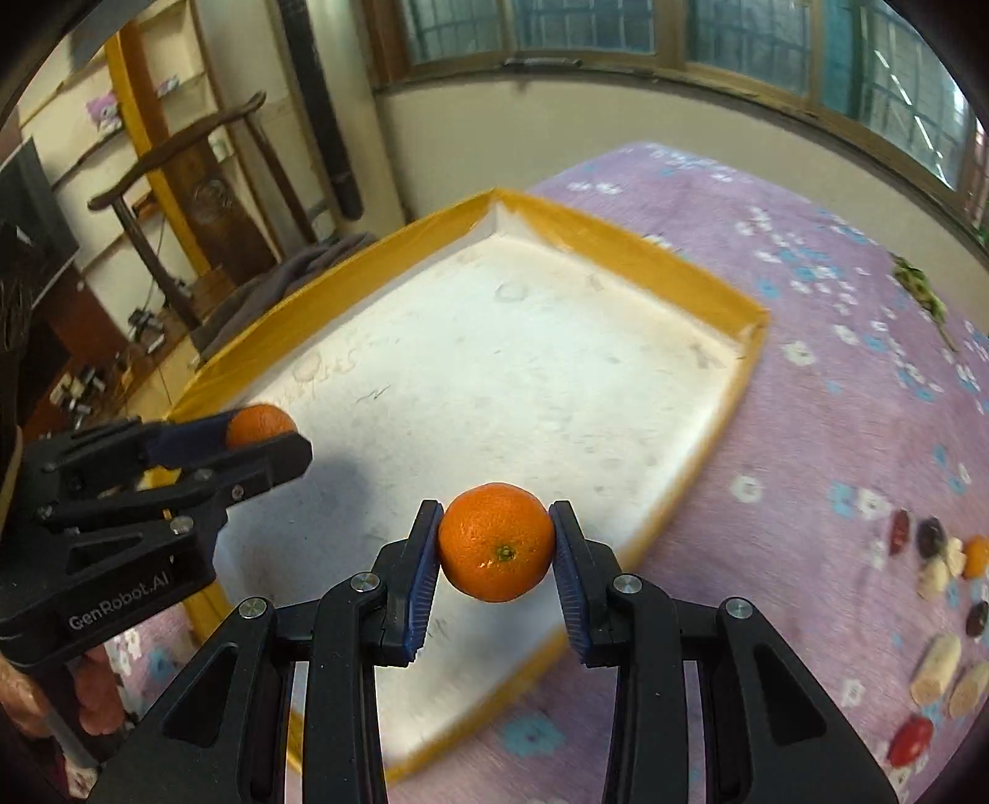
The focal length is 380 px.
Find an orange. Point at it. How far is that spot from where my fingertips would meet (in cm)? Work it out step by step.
Where the fingertips would meet: at (494, 517), depth ≈ 12.9 cm
Orange: at (496, 540), depth ≈ 9.7 cm
Forward = object depth - fingertip depth = 9.7 - 12.9 = -3.2 cm
Right of the fingertips ≈ 0.0 cm
Down from the fingertips ≈ -0.3 cm
Distance = √(forward² + right² + down²) = √((-3.2)² + 0.0² + (-0.3)²) = 3.2 cm
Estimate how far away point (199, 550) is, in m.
0.07
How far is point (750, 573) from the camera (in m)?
0.13
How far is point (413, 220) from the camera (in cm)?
195.9
